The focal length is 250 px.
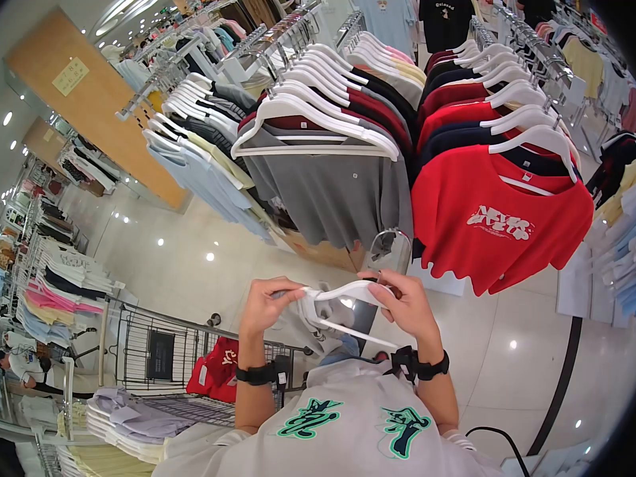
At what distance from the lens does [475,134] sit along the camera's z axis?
12.52 inches

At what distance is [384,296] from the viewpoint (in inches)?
13.65

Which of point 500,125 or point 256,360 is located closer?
point 500,125

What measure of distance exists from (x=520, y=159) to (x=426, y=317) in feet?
1.109

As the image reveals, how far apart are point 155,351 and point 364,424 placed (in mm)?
1117

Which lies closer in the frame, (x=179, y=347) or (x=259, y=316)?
(x=259, y=316)

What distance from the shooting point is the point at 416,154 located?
1.629 feet

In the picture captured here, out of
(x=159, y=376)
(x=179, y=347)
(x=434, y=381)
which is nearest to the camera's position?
(x=434, y=381)

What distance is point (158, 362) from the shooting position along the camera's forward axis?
0.888m

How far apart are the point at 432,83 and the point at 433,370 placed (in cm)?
60.3

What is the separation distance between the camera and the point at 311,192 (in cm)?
68.9

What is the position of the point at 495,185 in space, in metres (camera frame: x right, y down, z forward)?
(0.326, -0.093, 0.351)

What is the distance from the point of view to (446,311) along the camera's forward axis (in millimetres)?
1274

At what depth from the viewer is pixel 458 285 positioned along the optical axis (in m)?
1.234

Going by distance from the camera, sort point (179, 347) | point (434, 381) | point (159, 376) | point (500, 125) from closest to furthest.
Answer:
point (500, 125)
point (434, 381)
point (159, 376)
point (179, 347)

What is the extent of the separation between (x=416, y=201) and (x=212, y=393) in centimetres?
122.5

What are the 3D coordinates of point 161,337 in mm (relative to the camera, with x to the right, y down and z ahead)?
(-759, 500, 949)

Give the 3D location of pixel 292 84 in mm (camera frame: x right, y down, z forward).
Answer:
(-41, -277, 376)

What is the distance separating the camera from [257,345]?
39.4cm

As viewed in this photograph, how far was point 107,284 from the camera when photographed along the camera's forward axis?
5.069 feet

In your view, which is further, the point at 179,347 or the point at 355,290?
the point at 179,347

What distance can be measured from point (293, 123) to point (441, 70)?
0.400 metres

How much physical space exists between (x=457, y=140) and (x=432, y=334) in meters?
0.320
